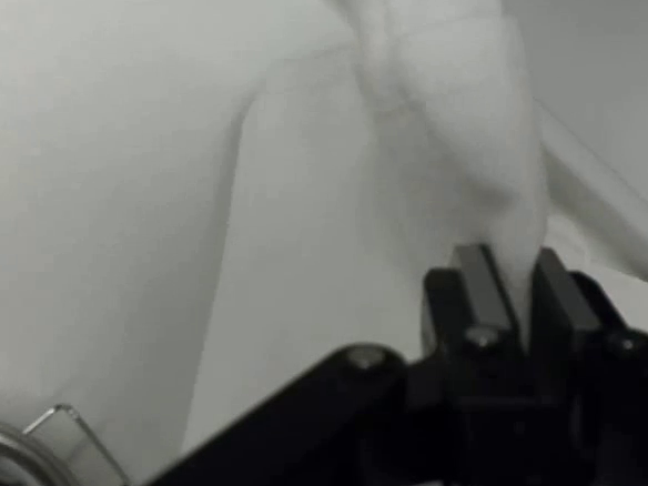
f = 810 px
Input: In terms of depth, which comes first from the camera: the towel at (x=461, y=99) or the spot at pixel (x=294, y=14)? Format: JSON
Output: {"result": "towel at (x=461, y=99)"}
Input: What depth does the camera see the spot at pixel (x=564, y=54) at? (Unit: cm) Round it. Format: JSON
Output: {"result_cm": 34}
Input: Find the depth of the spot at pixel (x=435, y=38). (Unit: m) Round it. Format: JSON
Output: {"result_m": 0.18}
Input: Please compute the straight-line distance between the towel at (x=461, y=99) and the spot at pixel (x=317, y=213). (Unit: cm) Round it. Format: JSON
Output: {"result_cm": 9}
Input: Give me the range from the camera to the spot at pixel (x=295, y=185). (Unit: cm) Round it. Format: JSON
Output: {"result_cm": 26}
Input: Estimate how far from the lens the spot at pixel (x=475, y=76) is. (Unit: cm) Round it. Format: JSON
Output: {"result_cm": 17}
